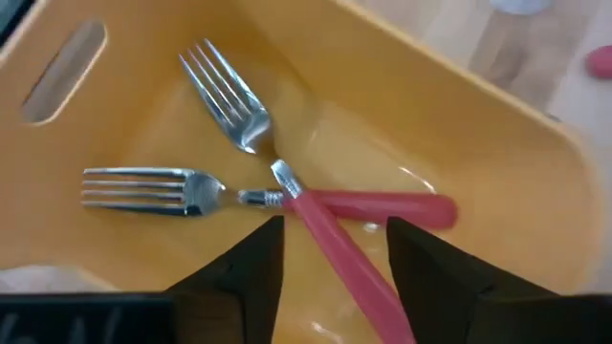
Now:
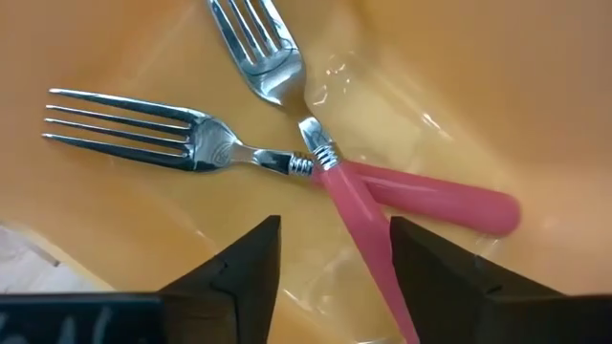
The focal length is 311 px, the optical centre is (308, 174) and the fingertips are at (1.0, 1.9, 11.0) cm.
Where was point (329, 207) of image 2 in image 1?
[302, 229]
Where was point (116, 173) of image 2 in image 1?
[132, 225]
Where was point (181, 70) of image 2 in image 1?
[177, 139]
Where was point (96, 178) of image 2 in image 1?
[117, 230]
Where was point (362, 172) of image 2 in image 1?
[323, 196]
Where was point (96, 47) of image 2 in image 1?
[114, 132]
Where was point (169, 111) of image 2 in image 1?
[168, 172]
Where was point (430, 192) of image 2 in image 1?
[381, 203]
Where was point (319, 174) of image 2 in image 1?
[289, 202]
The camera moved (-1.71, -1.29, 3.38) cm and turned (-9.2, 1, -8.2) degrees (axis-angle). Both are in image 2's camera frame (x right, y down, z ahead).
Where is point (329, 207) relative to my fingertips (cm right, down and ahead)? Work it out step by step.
Same point in image 1: (302, 229)
Lens distortion: small
With the camera's turn undone = (302, 229) rotated by (9.2, -1, 8.2) degrees = (293, 177)
Disparity in x = 293 − 329 = -36 px
Pixels from centre = 293 − 308 = -15 px
Depth = (focal length × move right − pixels from centre × move ahead) ÷ disparity = (311 × (-1.71) − (-15) × 3.38) ÷ (-36) = (-531.81 − (-50.7)) ÷ (-36) = -481.11 ÷ (-36) = 13.4 cm
Right of the camera = (x − centre x) × depth ÷ focal length = (329 − 308) × 13.4 ÷ 311 = 0.9 cm
Down from the camera = (y − centre y) × depth ÷ focal length = (207 − 174) × 13.4 ÷ 311 = 1.4 cm
Offset = (right, down, depth) − fingertips = (0.9, 1.4, 13.4) − (1.0, 1.9, 11.0) = (-0.1, -0.5, 2.4) cm
Would closing now pinch that exact spot? no
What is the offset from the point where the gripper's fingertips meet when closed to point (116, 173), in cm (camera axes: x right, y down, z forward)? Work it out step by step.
Same point in image 1: (132, 225)
Lens distortion: small
With the camera's turn undone = (132, 225) rotated by (9.2, -1, 8.2) degrees = (124, 149)
Disparity in y = 149 − 173 = -24 px
Pixels from centre = 149 − 174 = -25 px
Depth = (focal length × move down − pixels from centre × move ahead) ÷ disparity = (311 × (-1.29) − (-25) × 3.38) ÷ (-24) = (-401.19 − (-84.5)) ÷ (-24) = -316.69 ÷ (-24) = 13.2 cm
Right of the camera ≈ -8.3 cm
Down from the camera ≈ -0.1 cm
Offset = (right, down, depth) − fingertips = (-8.3, -0.1, 13.2) − (1.0, 1.9, 11.0) = (-9.3, -2.0, 2.2) cm
Would closing now pinch that exact spot? no
